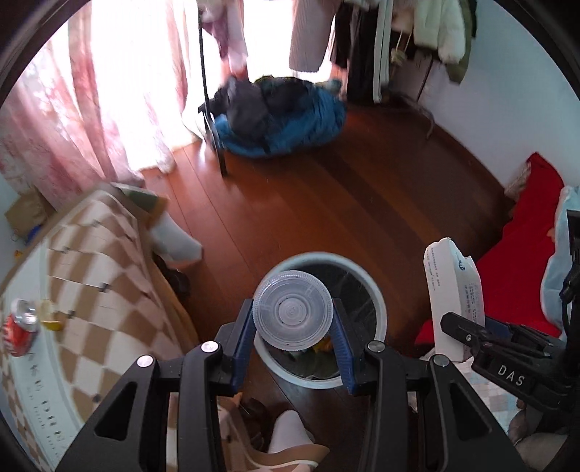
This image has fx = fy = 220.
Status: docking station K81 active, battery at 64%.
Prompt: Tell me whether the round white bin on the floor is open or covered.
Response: It is open at the top, with some things visible inside.

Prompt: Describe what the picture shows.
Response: A gripper holds a clear round lid or container above an open white bin on a dark wood floor, in a room with a checkered cloth on a table, hanging clothes and pink curtains, while another gripper on the right is by a white box.

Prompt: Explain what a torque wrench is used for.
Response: It tightens a bolt or nut to a specific torque.

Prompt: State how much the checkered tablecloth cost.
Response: Can't tell the price from a photo.

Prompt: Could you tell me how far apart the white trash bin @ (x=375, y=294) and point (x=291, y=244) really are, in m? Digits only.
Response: 0.395

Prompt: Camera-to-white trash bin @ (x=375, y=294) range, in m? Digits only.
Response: 0.392

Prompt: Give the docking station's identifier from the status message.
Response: K81

